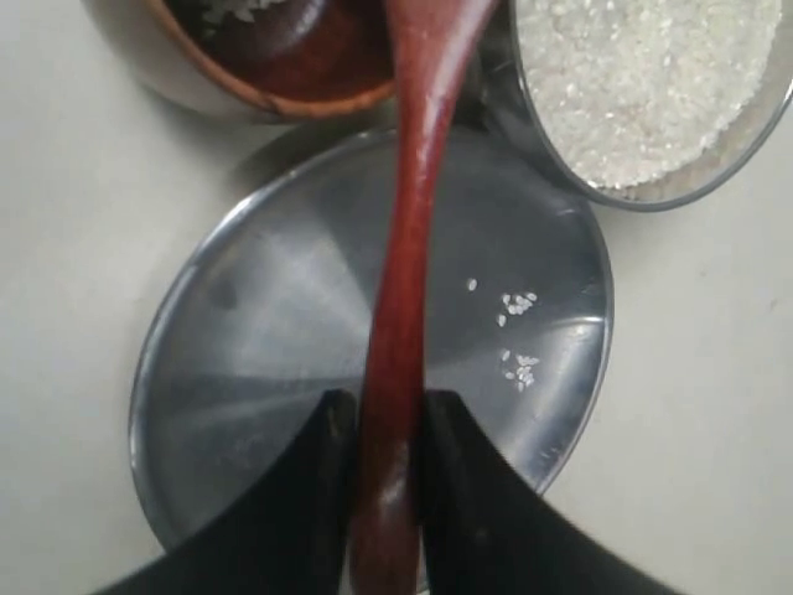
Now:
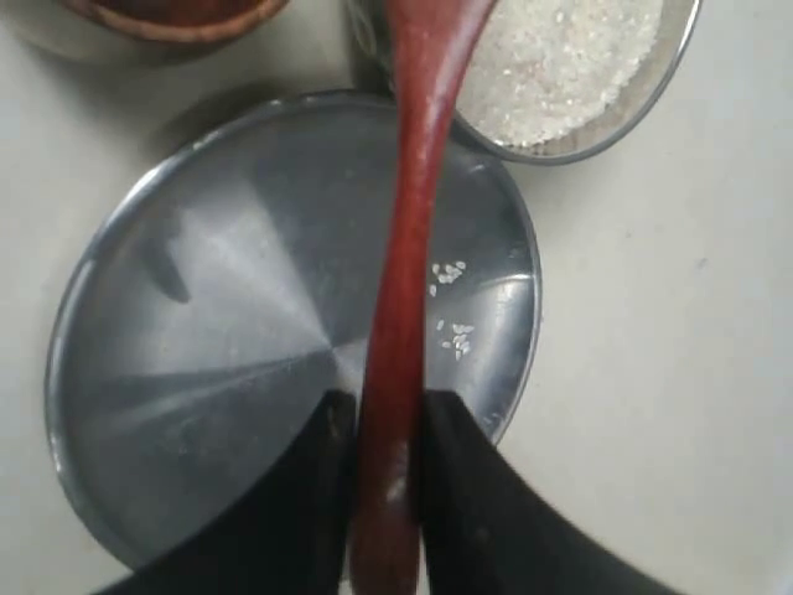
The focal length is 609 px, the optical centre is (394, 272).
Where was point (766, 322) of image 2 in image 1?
out of view
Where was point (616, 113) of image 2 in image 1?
[713, 156]
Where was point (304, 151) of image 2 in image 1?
[390, 179]
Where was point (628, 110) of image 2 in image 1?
[725, 154]
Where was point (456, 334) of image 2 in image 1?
[520, 365]
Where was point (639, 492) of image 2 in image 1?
[690, 536]
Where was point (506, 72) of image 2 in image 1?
[608, 115]
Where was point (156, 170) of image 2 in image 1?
[254, 195]
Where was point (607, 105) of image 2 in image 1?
[705, 149]
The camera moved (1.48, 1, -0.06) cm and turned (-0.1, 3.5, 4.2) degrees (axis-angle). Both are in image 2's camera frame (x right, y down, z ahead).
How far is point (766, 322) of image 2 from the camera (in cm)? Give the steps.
Same point in image 1: out of view, so can't triangulate
Depth by eye ≈ 46.1 cm
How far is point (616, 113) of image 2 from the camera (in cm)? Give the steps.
Same point in image 1: (713, 156)
Lens distortion: small
Corrected for the turn = (713, 156) rotated by (0.1, -3.5, -4.2) degrees = (658, 137)
Disparity in x = 658 - 616 = 42 px
Pixels from centre = 658 - 394 = 264 px
Depth = (focal length × move right - pixels from centre × move ahead) / disparity = (609 × 1.48 - 264 × (-0.06)) / 42 = (901.32 - (-15.84)) / 42 = 917.16 / 42 = 21.8 cm
